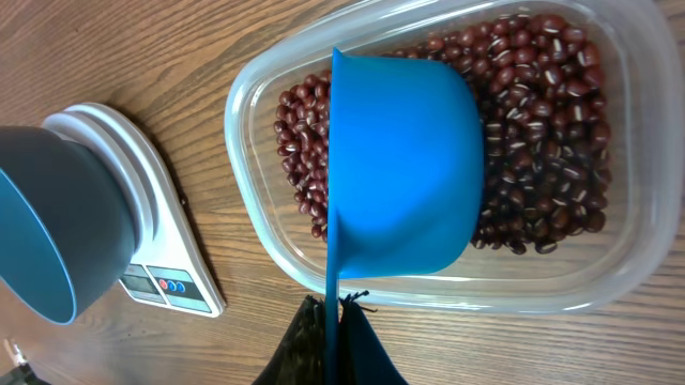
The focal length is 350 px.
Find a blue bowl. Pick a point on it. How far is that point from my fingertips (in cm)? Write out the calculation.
Where the fingertips would meet: pixel (339, 318), depth ≈ 9.5 cm
Blue bowl: pixel (67, 235), depth ≈ 22.8 cm
Ahead = object depth - fingertip depth = 22.8 - 9.5 = 13.3 cm
Right of the fingertips ≈ -18.0 cm
Down from the fingertips ≈ -0.5 cm
Total distance = √(ahead² + right² + down²) = √(13.3² + (-18.0)² + (-0.5)²) = 22.4 cm
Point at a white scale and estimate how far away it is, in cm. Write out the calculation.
Location: (167, 281)
Edges: (82, 104), (186, 311)
Size in pixels = √((186 - 82)² + (311 - 104)²) = 232 px
True size ≈ 21.8 cm
Distance from the camera = focal length × true size / size in pixels = 350 × 21.8 / 232 = 32.9 cm
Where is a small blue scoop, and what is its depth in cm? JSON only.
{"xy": [405, 137], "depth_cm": 10.0}
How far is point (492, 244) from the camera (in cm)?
14.7
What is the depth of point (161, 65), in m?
0.263
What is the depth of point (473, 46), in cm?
12.8
